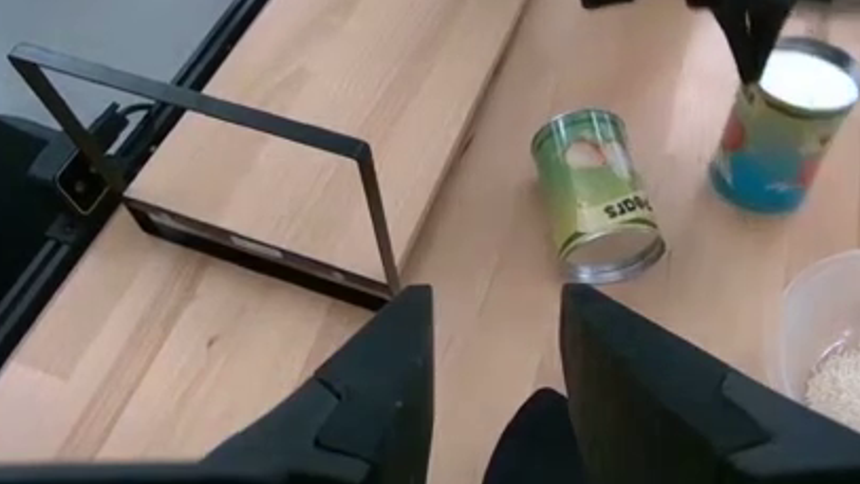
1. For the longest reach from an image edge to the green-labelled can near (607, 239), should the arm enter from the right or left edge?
left
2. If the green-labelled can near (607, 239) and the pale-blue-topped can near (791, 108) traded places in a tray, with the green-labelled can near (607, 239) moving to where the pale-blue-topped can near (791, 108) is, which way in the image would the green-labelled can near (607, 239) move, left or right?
right
